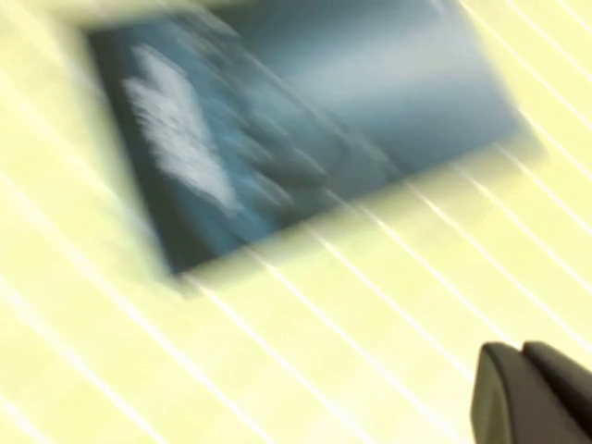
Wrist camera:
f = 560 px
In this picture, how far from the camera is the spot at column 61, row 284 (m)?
0.339 m.
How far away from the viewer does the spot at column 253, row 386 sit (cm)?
34.9 cm.
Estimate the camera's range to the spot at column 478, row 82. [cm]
45.6 cm.
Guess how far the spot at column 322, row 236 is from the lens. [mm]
387 mm.
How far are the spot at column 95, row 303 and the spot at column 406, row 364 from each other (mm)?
203 mm.
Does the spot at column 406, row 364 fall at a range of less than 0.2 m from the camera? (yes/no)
No.
